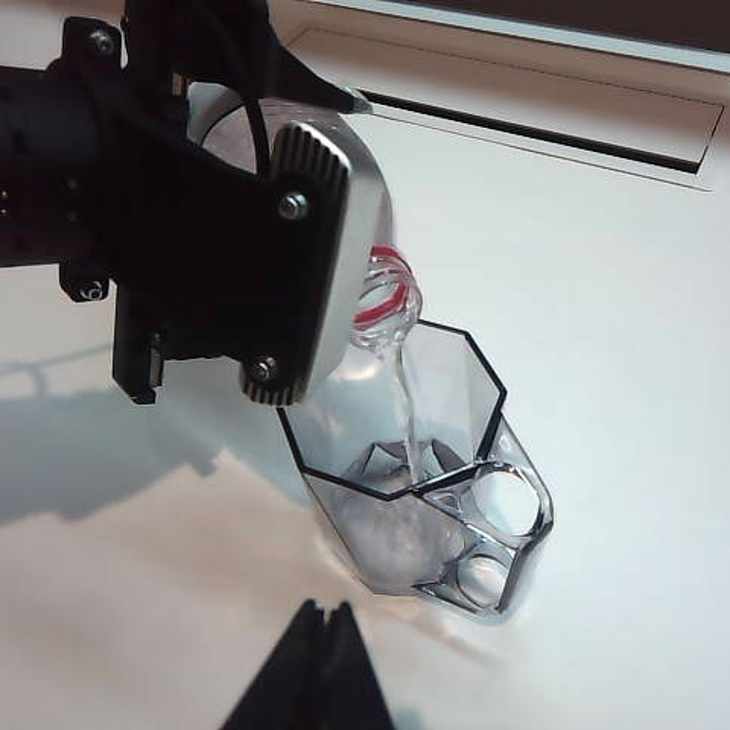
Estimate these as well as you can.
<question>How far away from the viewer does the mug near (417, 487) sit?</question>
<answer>Its depth is about 8.6 inches.</answer>
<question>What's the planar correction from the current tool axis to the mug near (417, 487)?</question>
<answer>The gripper should go 0.5 inches right and 2.6 inches down.</answer>
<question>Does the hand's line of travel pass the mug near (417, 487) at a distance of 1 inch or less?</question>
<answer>no</answer>
